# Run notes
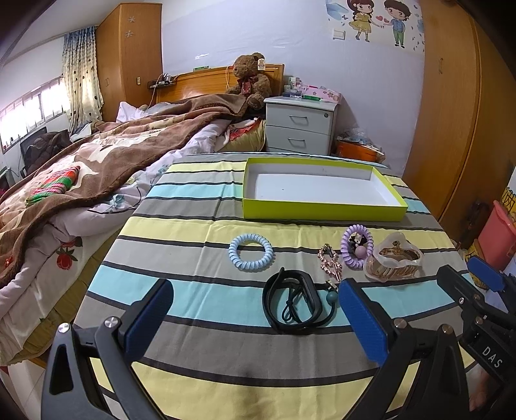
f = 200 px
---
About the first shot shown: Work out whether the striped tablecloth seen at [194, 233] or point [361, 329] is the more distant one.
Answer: the striped tablecloth seen at [194, 233]
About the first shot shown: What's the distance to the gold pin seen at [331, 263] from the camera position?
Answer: 22.1 centimeters
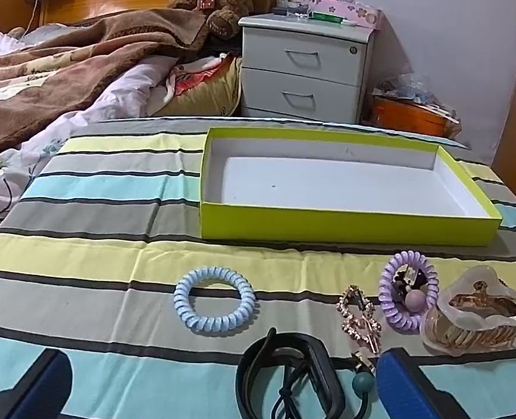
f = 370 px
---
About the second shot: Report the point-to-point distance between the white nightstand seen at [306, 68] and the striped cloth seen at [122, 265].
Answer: 97.4 centimeters
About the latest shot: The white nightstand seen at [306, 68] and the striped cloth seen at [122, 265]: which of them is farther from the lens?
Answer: the white nightstand
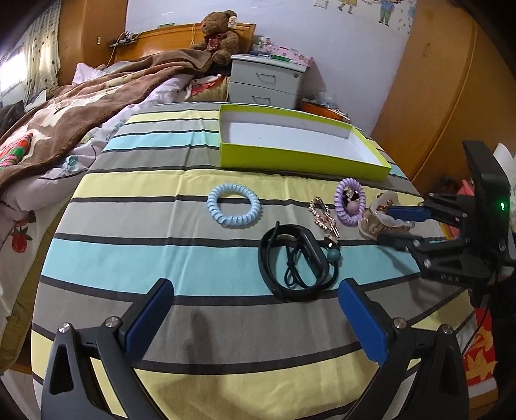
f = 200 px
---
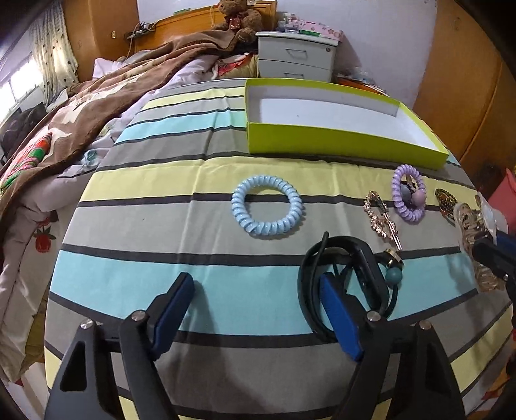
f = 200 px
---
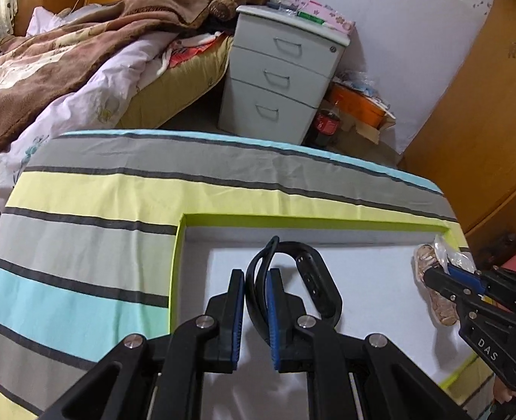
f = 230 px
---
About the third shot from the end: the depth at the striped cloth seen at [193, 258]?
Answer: 15.5 centimeters
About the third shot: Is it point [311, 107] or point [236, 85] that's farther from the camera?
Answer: point [311, 107]
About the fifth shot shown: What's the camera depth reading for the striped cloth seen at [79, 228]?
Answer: 13.9 centimeters
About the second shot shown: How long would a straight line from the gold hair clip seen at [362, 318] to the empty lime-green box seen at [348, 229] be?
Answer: 7.7 centimeters
